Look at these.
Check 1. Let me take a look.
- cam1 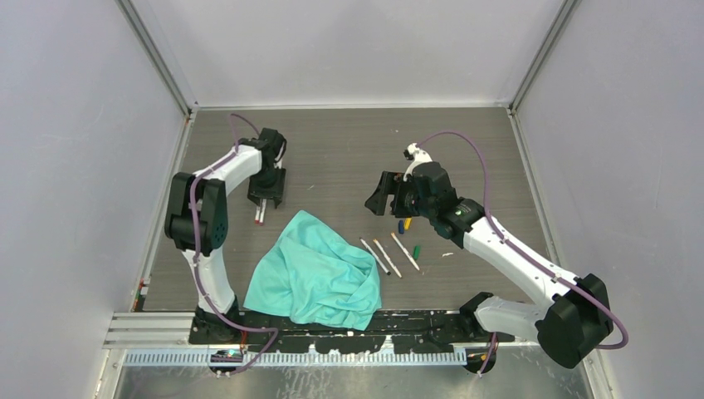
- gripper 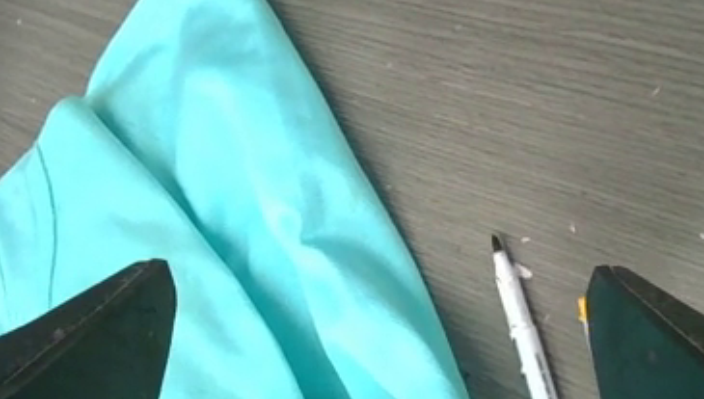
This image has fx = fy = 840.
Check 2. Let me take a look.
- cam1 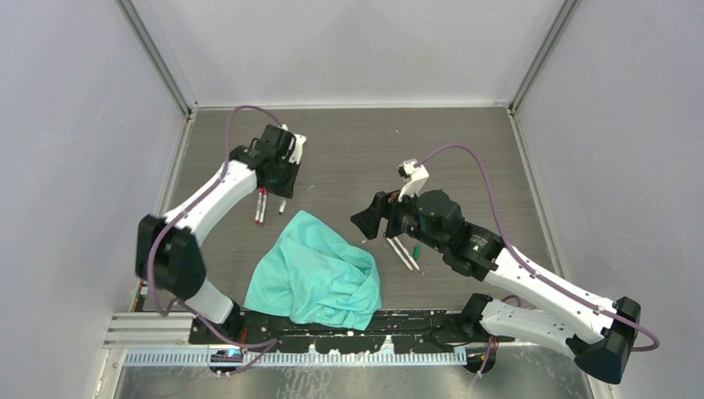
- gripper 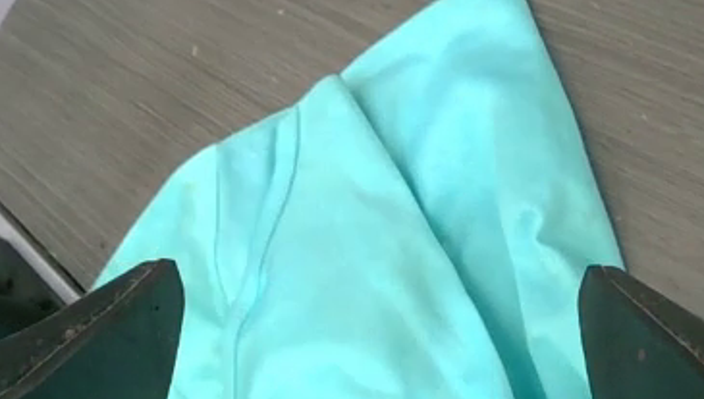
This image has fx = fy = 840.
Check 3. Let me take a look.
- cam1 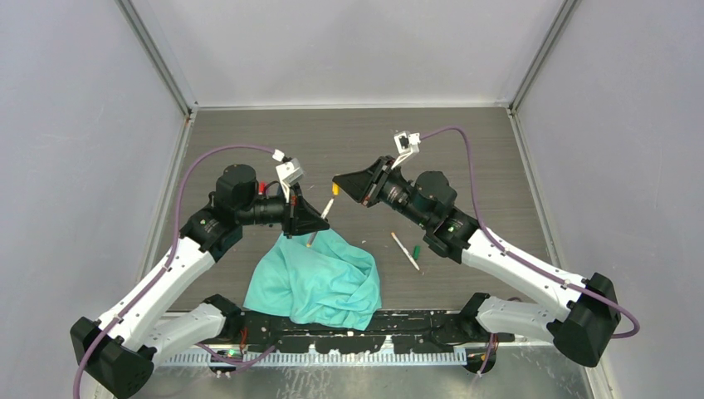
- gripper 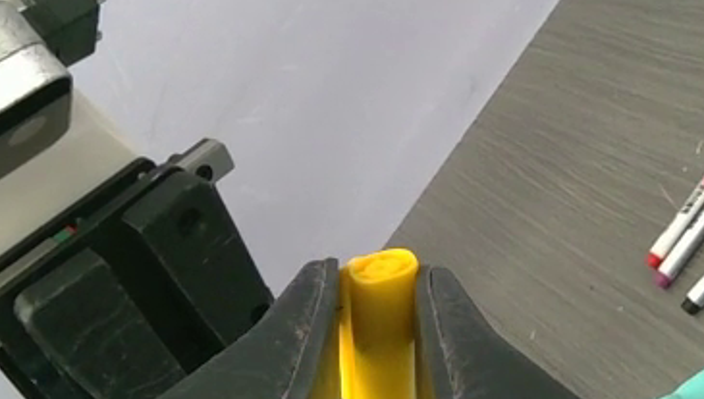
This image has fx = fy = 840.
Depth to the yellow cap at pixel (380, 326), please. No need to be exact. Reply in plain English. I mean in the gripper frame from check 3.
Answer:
About 6 inches.
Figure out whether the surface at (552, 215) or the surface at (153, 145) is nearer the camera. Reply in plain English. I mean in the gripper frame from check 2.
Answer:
The surface at (552, 215) is nearer the lens.
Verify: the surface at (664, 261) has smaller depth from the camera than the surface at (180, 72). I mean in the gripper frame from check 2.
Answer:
Yes
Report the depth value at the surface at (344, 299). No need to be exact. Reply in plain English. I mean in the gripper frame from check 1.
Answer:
Around 12 inches.
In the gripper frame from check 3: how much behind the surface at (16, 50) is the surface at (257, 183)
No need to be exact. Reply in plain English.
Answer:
It's 23 inches deeper.
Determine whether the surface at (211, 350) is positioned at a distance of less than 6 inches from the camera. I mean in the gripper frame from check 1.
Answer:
No
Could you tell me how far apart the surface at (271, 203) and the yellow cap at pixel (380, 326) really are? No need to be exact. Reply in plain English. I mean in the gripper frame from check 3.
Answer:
Roughly 25 inches.
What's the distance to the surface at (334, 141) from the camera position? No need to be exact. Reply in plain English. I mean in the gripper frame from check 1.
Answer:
Roughly 13 inches from the viewpoint.
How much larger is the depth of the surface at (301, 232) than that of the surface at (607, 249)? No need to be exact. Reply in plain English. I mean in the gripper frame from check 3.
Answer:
The surface at (301, 232) is 9 inches farther back.
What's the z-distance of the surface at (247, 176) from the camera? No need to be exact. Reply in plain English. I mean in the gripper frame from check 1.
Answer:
Looks like 14 inches.
